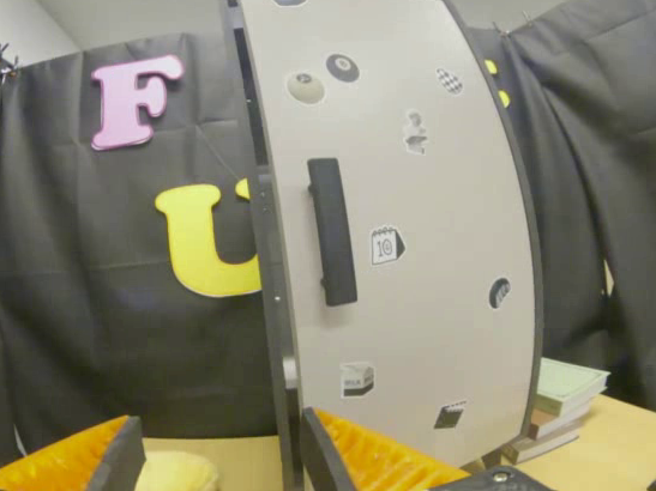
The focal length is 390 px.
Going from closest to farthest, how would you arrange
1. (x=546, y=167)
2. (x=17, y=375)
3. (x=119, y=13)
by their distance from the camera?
(x=17, y=375), (x=546, y=167), (x=119, y=13)

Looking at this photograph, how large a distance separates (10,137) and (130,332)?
2.749 ft

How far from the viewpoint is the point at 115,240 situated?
0.921 meters

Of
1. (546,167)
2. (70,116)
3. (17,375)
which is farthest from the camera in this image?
(546,167)

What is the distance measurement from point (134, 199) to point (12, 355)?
2.137 feet

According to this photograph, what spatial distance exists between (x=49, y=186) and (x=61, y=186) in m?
0.044

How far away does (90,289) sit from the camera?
0.879 metres

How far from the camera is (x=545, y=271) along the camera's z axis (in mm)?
1232

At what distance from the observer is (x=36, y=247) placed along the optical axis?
2.768 ft

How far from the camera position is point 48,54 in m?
1.776

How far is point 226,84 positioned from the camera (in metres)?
1.128

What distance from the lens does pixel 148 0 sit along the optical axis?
1991mm

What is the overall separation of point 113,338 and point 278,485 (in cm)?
61.2

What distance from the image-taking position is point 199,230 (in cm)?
96.4

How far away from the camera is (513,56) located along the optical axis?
128.6cm

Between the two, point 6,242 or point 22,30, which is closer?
point 6,242

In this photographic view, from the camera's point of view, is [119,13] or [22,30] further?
[119,13]

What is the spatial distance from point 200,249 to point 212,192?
18.6 centimetres

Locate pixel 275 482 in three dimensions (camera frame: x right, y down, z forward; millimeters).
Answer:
(-73, 610, 714)

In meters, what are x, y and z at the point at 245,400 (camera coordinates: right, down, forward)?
(-0.200, 0.483, 0.950)

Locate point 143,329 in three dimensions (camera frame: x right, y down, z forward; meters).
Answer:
(-0.472, 0.262, 0.900)

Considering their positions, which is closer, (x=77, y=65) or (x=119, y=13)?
(x=77, y=65)

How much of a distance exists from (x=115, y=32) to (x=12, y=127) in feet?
6.836
